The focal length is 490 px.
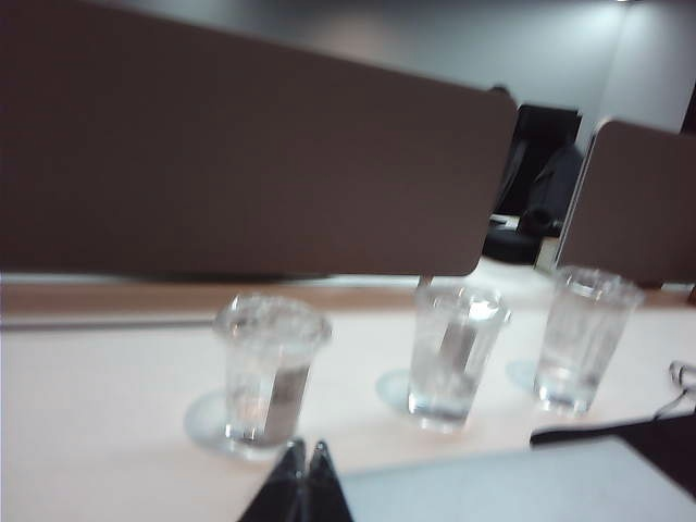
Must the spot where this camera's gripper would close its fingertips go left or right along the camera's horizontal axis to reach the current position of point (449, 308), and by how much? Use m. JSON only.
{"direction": "right", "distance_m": 0.097}

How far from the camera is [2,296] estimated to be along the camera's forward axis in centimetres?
62.3

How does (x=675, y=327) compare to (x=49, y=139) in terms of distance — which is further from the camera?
(x=675, y=327)

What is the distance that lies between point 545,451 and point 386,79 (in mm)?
532

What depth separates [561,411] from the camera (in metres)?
0.576

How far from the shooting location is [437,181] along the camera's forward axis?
83.0 cm

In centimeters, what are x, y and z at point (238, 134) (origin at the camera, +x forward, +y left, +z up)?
(67.7, 16.2, 17.5)

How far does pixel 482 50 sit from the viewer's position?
2.828m

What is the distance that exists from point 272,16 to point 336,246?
2.149m

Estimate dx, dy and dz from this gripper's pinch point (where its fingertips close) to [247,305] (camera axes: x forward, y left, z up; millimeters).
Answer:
(337, 87, 1)

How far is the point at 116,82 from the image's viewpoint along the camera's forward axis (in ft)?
1.965

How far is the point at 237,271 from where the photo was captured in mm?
766

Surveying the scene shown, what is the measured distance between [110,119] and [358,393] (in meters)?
0.448

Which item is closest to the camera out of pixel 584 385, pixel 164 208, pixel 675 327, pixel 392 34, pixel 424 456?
pixel 424 456

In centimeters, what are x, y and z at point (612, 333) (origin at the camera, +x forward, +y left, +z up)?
(53.8, -27.7, -7.7)

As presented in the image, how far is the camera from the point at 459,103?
784 mm

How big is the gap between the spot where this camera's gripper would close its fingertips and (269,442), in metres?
0.363

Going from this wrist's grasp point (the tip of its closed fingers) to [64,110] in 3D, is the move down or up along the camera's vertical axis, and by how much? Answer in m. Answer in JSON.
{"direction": "up", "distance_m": 0.219}

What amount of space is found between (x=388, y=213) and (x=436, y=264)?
151 millimetres

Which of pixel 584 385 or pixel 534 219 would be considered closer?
pixel 584 385

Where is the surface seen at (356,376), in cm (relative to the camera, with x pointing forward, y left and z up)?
(57.6, 0.1, -13.4)

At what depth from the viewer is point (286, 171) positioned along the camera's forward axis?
726 millimetres

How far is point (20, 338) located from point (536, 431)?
1.848 ft

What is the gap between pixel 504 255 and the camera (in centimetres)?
120.8

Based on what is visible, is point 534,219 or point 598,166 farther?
point 534,219

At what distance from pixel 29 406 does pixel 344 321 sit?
15.54 inches

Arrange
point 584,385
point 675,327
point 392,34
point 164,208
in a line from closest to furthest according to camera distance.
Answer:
point 584,385, point 164,208, point 675,327, point 392,34
